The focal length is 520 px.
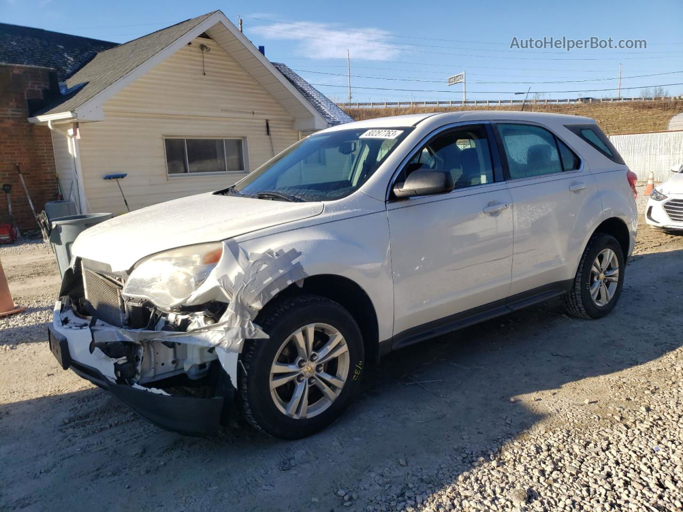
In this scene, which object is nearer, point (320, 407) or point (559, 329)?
point (320, 407)

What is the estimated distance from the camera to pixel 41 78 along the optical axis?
12094mm

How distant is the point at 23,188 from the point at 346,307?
11.3m

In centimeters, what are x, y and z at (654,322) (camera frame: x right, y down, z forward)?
(300, 64, 493)

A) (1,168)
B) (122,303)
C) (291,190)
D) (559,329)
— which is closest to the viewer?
(122,303)

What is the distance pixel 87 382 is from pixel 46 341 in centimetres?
121

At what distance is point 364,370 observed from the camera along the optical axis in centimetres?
374

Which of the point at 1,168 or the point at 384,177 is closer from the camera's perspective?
the point at 384,177

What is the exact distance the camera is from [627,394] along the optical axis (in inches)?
140

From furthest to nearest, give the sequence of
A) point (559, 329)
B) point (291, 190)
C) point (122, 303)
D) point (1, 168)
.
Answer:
point (1, 168) > point (559, 329) > point (291, 190) > point (122, 303)

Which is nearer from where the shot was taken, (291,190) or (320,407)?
(320,407)

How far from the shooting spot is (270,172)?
4.22 meters

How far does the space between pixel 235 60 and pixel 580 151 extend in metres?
10.9

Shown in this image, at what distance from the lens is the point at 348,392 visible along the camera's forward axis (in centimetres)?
324

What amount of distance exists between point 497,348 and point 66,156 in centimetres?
1078

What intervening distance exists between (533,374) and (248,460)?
2.25 m

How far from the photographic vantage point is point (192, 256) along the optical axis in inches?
109

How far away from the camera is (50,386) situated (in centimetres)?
400

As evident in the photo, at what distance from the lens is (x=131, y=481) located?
9.15 feet

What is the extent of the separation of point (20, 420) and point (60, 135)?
1016 cm

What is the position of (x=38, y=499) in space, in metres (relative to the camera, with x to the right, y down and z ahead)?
(-1.57, 1.26, 2.67)

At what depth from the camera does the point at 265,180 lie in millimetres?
4098

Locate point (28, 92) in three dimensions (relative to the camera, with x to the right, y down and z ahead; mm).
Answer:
(-7208, -3773, 11859)
